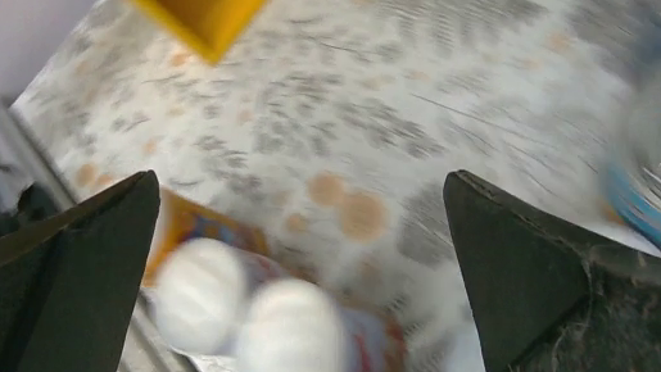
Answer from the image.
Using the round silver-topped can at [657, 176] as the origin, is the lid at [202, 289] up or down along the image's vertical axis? down
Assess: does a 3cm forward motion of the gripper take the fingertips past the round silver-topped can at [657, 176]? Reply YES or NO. NO
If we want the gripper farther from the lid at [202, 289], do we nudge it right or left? right
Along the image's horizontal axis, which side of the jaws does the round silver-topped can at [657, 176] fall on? right
